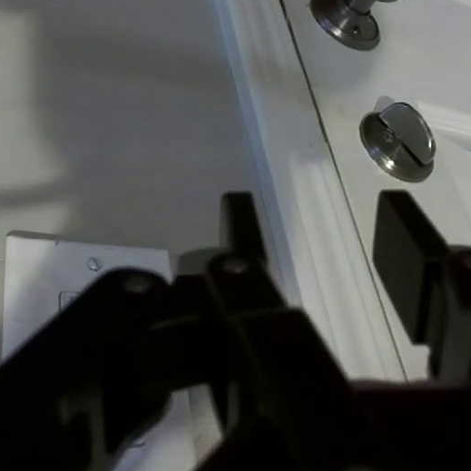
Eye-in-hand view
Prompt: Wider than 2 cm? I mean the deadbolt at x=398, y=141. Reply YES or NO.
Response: YES

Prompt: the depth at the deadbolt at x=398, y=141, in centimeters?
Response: approx. 48.0 cm

